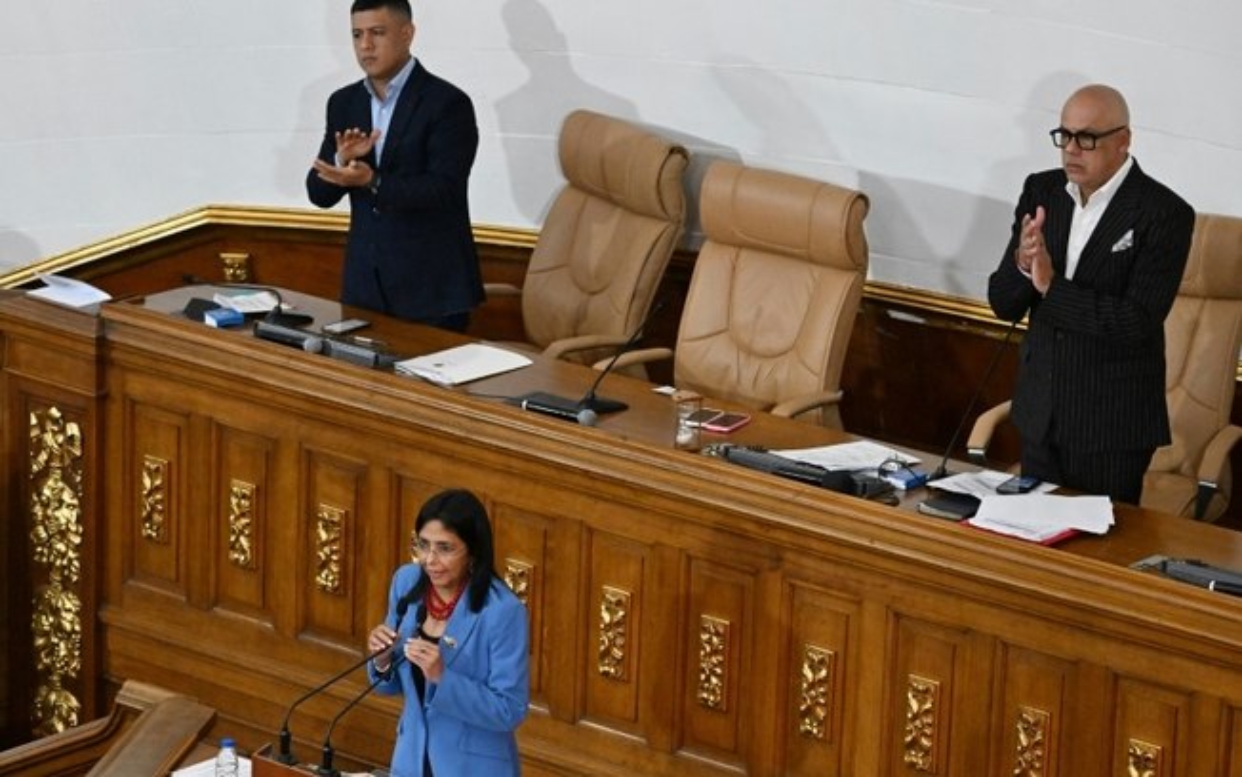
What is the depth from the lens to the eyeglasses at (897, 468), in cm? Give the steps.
Edge pixels: (877, 473), (919, 462)
Physical span parallel to the image plane ≈ 9.2 cm
Apparent span = √((919 − 877)² + (473 − 462)²) = 43 px
Focal length ≈ 5490 px
Depth = focal length × physical span / apparent span = 5490 × 9.2 / 43 = 1174.6 cm
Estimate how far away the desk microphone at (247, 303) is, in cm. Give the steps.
Edge pixels: (182, 310), (314, 320)
Physical span parallel to the image plane ≈ 32.6 cm
Apparent span = √((314 − 182)² + (320 − 310)²) = 132 px
Depth = focal length × physical span / apparent span = 5490 × 32.6 / 132 = 1355.9 cm
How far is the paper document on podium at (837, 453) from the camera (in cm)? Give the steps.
Edge pixels: (773, 451), (920, 462)
Physical span parallel to the image plane ≈ 32.0 cm
Apparent span = √((920 − 773)² + (462 − 451)²) = 147 px
Depth = focal length × physical span / apparent span = 5490 × 32.0 / 147 = 1195.1 cm
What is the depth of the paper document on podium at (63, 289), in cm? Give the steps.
Edge pixels: (38, 279), (112, 299)
Physical span parallel to the image plane ≈ 19.0 cm
Apparent span = √((112 − 38)² + (299 − 279)²) = 77 px
Depth = focal length × physical span / apparent span = 5490 × 19.0 / 77 = 1354.7 cm
